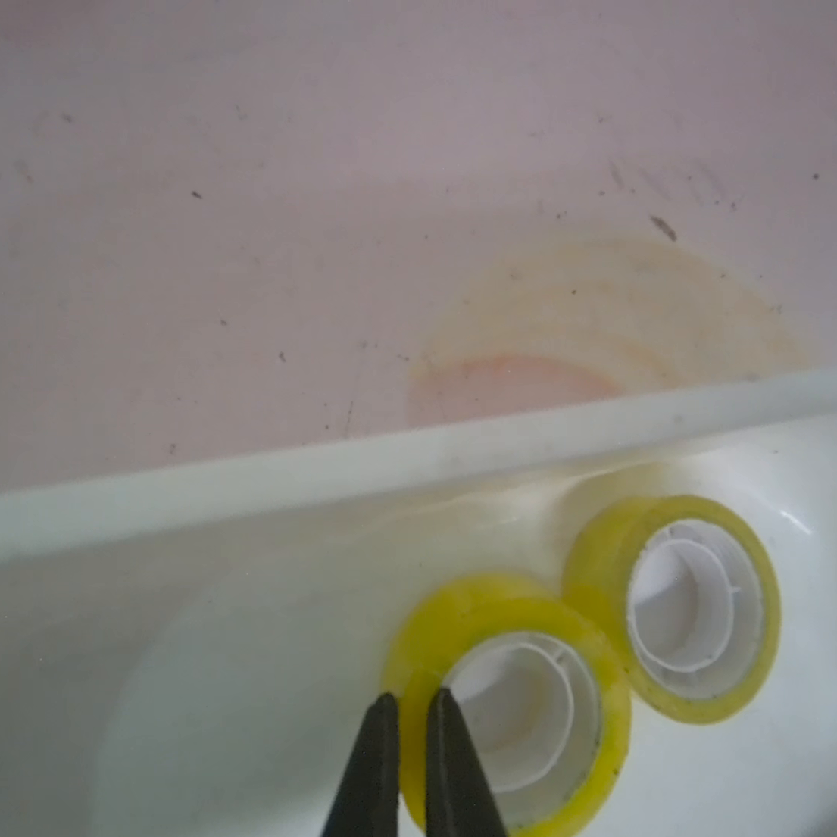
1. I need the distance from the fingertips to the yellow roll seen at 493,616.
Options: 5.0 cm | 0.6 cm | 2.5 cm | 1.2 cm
2.5 cm
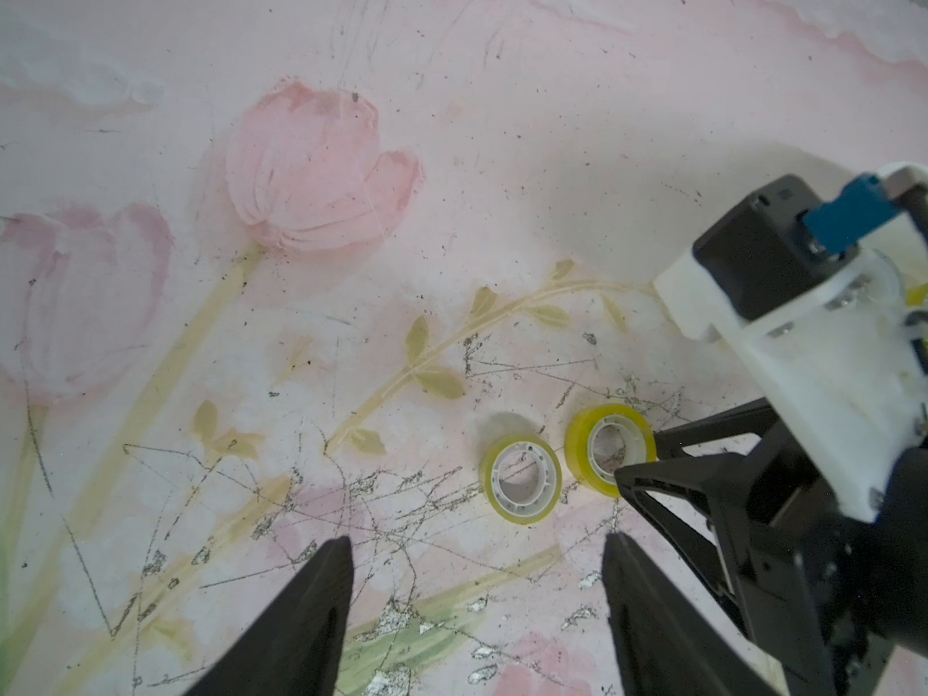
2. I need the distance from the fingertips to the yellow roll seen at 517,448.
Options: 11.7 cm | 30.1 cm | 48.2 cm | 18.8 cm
11.7 cm
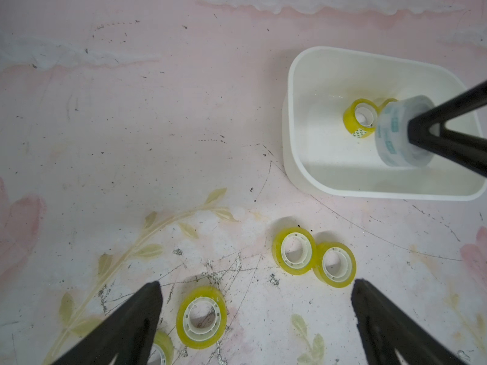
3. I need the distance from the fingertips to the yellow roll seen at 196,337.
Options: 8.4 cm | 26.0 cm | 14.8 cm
14.8 cm
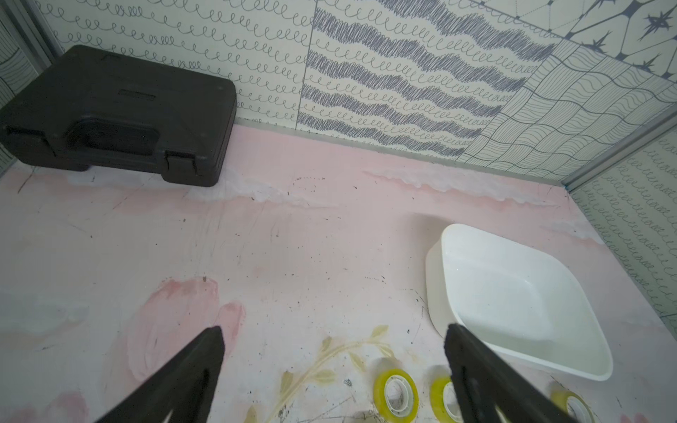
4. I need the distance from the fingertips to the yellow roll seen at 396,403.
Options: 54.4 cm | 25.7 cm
25.7 cm
